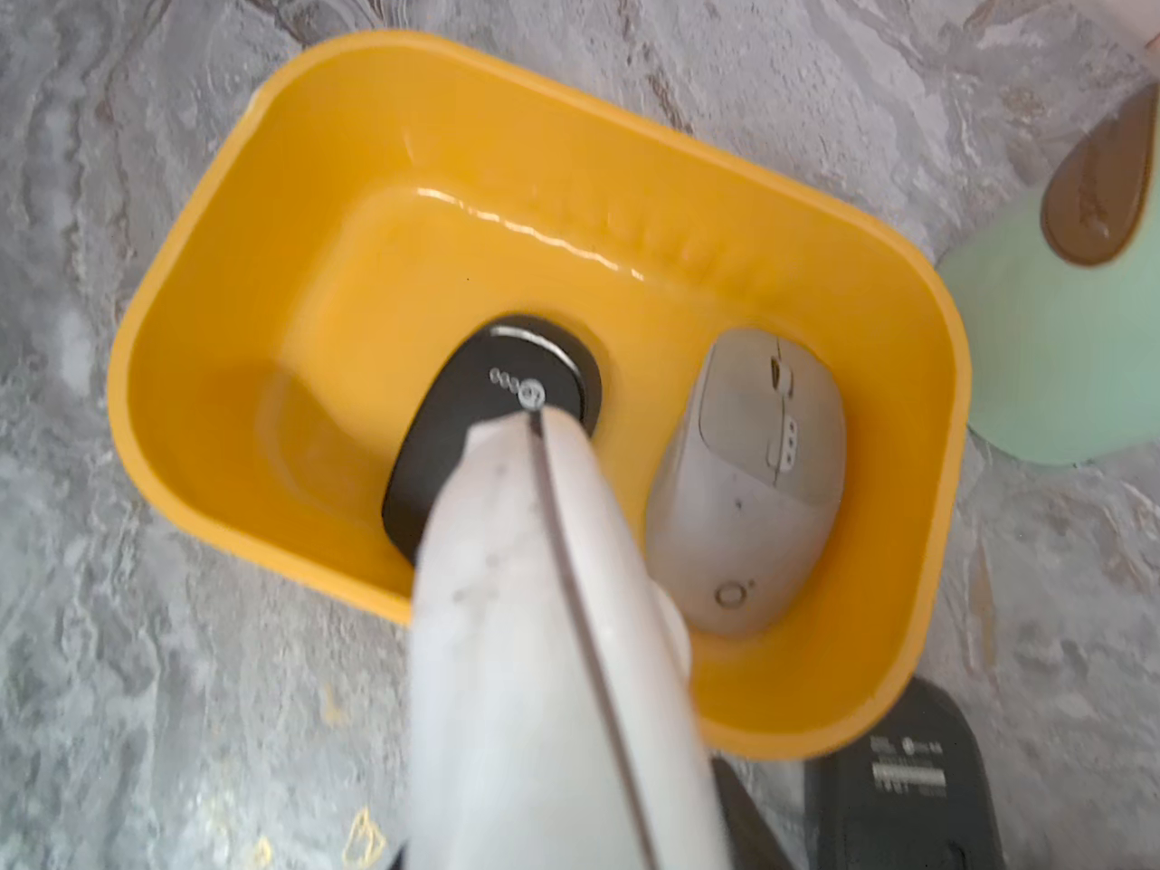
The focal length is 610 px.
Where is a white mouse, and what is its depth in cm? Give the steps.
Pixel: (753, 468)
Edges: (665, 453), (833, 520)
Apparent span = √((833 − 665)² + (520 − 453)²) = 181 px
Actual span ≈ 6.0 cm
Depth = focal length × actual span ÷ apparent span = 610 × 6.0 ÷ 181 = 20.2 cm
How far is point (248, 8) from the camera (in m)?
0.27
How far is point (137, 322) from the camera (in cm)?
16.6
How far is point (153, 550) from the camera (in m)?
0.22
